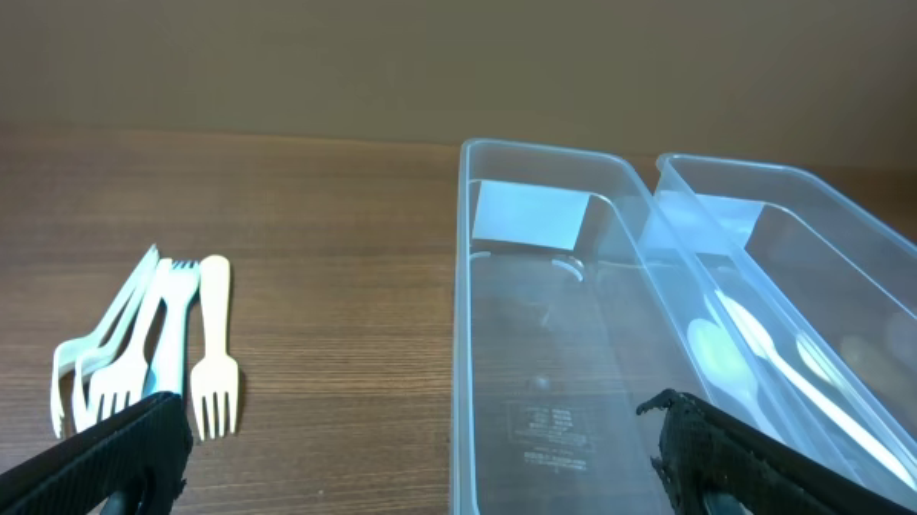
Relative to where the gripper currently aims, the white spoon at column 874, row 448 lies 269 millimetres right and 170 millimetres down.
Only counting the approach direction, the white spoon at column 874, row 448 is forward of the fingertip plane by 141 millimetres.
